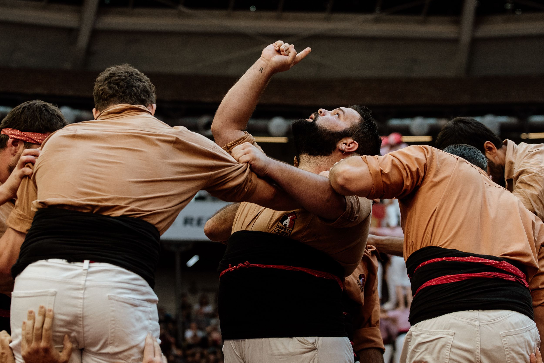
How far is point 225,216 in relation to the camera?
3043 millimetres

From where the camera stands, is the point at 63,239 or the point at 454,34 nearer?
the point at 63,239

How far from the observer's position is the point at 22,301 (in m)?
1.92

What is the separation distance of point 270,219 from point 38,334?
3.83 feet

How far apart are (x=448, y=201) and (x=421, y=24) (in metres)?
12.3

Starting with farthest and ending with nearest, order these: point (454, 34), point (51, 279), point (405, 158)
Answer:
point (454, 34), point (405, 158), point (51, 279)

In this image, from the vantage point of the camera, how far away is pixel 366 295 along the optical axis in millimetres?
3291

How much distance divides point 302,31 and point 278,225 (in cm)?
1152

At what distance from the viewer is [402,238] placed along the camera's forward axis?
3.37 metres

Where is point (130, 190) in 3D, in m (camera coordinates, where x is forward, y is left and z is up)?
(2.03, 0.53, -0.03)

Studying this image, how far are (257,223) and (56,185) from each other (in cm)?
101

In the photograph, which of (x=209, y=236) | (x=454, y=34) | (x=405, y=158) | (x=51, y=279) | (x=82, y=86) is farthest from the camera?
(x=454, y=34)

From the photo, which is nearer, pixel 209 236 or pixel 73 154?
pixel 73 154

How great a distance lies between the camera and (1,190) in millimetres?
2311

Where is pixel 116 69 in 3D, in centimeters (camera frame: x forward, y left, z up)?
(236, 67, 48)

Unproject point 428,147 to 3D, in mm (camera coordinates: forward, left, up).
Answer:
(2287, -655, 140)

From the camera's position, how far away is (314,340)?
2414mm

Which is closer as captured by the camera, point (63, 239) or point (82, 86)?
point (63, 239)

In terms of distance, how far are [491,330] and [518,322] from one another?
13 cm

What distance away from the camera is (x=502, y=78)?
1118cm

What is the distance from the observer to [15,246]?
7.29ft

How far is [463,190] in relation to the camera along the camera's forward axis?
7.23 feet

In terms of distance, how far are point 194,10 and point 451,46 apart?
641cm
